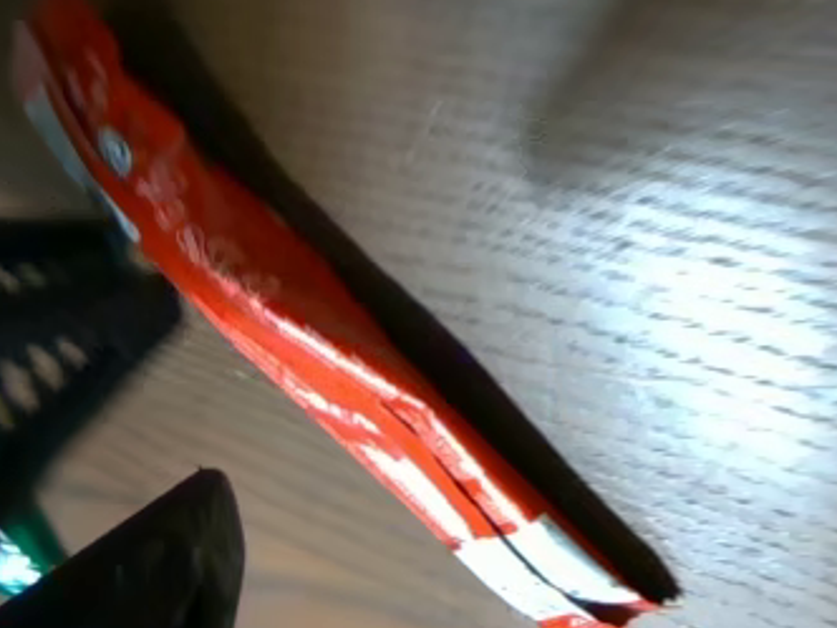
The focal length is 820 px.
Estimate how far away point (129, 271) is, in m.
0.149
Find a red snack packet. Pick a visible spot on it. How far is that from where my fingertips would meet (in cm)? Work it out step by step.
Where the fingertips would meet: at (537, 529), depth ≈ 9.5 cm
Red snack packet: at (240, 266), depth ≈ 13.5 cm
Ahead = object depth - fingertip depth = 13.5 - 9.5 = 4.0 cm
Right of the fingertips ≈ -4.9 cm
Down from the fingertips ≈ -2.9 cm
Total distance = √(ahead² + right² + down²) = √(4.0² + (-4.9)² + (-2.9)²) = 7.0 cm
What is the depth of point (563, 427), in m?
0.143
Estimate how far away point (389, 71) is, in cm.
12.4
